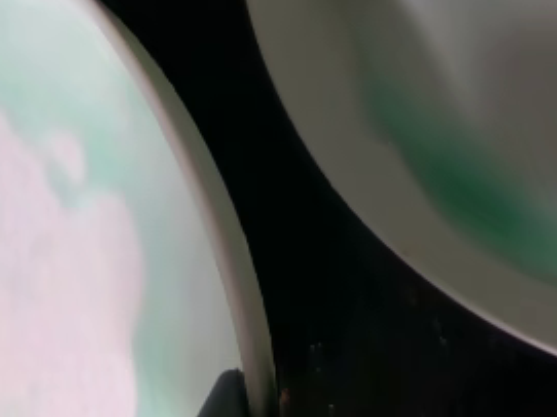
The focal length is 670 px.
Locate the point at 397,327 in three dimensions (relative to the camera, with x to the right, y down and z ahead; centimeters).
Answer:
(2.6, 2.6, 14.9)

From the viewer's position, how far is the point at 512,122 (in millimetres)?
137

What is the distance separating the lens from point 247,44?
0.500ft

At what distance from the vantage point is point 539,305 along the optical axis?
0.136 m

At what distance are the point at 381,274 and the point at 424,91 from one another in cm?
4.1

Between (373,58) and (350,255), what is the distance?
0.043 m

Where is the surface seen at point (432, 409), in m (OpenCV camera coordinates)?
(0.033, 0.044, 0.148)

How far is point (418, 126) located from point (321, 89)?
0.022 m

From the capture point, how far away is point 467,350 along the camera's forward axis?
145 millimetres

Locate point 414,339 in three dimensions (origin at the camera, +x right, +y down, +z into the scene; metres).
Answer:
(0.029, 0.029, 0.148)

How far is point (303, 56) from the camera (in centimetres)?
13.6

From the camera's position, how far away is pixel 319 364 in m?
0.153

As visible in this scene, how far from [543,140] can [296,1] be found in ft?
0.188

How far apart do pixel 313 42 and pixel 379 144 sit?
0.025 m

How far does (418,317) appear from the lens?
0.147 metres

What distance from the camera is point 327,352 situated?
15.3cm

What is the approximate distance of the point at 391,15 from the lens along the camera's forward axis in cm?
13.7
